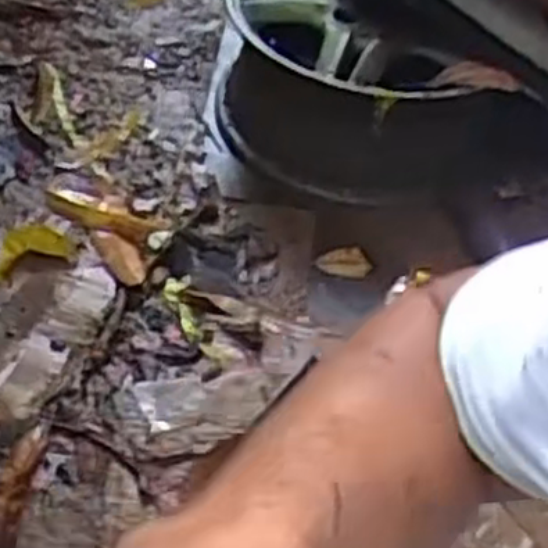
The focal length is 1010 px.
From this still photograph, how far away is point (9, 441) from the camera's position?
105.0cm

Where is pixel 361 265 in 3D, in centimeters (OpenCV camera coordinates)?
(10.8, -1.0, 128.1)

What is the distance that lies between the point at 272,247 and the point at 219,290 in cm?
9.8

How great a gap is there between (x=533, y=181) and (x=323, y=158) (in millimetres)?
289

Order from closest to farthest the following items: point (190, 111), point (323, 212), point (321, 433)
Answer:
1. point (321, 433)
2. point (323, 212)
3. point (190, 111)

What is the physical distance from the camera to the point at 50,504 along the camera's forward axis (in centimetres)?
100.7

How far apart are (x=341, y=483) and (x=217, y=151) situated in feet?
3.764

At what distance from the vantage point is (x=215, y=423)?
1.080 metres

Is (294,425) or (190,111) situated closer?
(294,425)

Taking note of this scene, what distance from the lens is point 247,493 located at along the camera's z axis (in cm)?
30.4

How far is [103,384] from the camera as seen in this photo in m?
1.116

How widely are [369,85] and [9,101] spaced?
56.6cm

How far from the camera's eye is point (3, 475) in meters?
1.026

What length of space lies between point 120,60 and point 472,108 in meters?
0.614

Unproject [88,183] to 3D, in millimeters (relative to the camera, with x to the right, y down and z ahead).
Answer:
(-256, -124, 1378)

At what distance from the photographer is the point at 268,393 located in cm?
111.0

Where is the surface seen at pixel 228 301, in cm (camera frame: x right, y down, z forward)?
(-5.6, 3.4, 122.0)

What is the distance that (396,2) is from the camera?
1.332 m

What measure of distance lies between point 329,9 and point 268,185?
0.820ft

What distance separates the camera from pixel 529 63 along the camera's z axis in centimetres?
132.2

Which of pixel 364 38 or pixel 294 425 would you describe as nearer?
pixel 294 425

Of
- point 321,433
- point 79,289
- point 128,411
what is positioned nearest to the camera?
point 321,433
